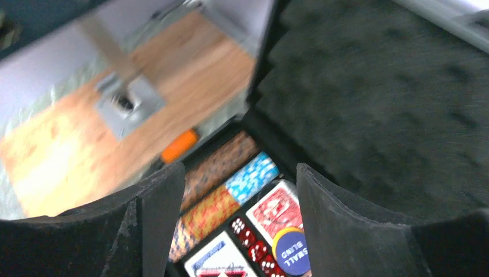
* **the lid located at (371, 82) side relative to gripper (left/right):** right
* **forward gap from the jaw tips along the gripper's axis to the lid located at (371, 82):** 98 millimeters
